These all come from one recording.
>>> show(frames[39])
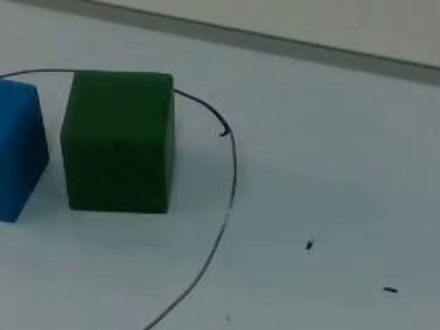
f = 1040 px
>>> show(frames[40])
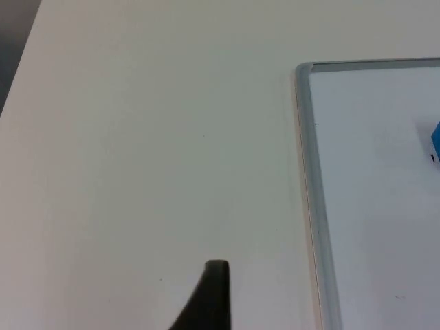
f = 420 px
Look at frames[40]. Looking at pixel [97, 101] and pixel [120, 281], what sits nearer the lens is pixel [120, 281].
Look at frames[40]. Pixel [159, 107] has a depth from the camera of 20.8 inches.
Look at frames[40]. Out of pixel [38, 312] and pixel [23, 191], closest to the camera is pixel [38, 312].
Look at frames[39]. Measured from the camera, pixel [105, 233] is 20.0 inches away.
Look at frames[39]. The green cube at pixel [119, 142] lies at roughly 18.8 inches from the camera.
